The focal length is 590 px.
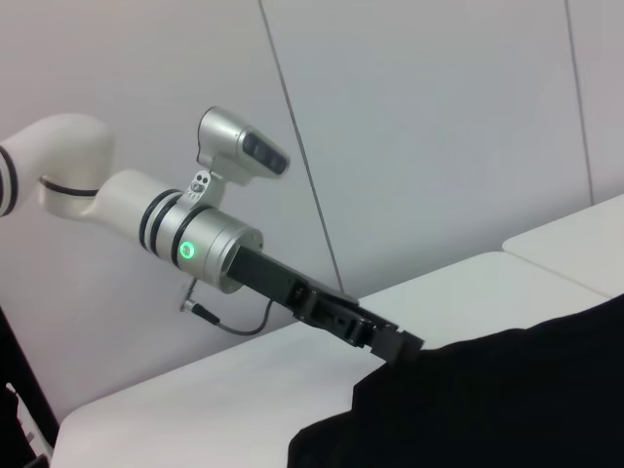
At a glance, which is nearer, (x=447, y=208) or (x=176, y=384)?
(x=176, y=384)

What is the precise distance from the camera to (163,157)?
0.738 m

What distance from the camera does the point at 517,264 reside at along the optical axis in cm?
73.6

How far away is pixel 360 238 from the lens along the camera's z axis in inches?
32.35

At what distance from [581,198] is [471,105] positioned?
0.227 meters

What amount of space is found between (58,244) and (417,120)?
482 millimetres

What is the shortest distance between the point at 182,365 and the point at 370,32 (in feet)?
1.641

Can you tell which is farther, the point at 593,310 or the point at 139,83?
the point at 139,83

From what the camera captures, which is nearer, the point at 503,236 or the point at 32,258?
the point at 32,258

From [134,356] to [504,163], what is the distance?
0.570 meters

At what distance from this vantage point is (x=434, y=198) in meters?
0.825

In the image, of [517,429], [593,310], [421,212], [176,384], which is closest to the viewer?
[517,429]

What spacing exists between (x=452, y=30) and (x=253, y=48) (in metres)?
0.257

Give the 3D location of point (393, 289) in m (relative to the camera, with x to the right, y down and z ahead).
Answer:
(0.099, 0.070, 0.775)

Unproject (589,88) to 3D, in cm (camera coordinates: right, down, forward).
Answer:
(37.2, -20.2, 81.8)

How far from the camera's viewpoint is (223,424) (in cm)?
58.8

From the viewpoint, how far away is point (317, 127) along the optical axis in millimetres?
765

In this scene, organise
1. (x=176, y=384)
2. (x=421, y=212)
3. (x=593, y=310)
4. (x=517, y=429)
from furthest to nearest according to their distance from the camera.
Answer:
(x=421, y=212) → (x=176, y=384) → (x=593, y=310) → (x=517, y=429)

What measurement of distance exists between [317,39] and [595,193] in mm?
464

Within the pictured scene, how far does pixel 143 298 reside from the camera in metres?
0.772

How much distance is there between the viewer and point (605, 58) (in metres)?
0.809

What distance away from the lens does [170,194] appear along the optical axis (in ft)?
1.667

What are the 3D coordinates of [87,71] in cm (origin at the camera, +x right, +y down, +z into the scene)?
(-26.8, -19.0, 69.3)
